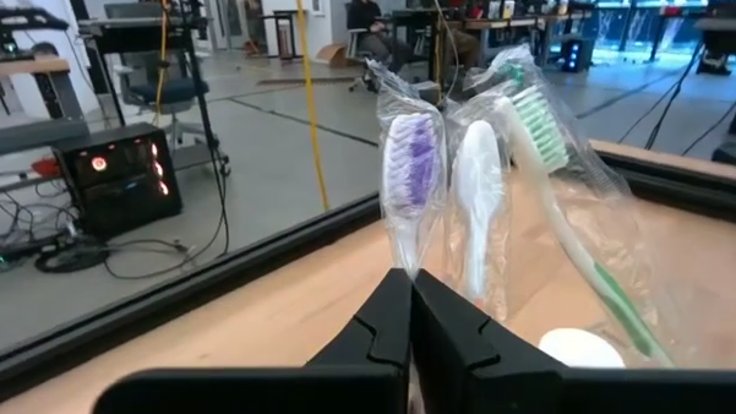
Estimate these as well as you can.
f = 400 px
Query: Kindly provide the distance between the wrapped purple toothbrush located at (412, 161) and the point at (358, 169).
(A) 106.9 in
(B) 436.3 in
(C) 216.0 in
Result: (A)
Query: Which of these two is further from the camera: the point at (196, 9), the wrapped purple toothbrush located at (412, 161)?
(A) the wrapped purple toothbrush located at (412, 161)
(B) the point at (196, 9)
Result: (B)
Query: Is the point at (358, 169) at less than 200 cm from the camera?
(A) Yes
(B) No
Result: (B)
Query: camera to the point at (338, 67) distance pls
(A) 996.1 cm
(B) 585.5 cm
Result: (B)
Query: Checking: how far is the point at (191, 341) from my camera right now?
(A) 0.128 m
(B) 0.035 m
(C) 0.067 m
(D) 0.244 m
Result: (D)
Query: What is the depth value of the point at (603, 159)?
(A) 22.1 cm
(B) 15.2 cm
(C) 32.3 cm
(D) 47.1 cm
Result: (D)
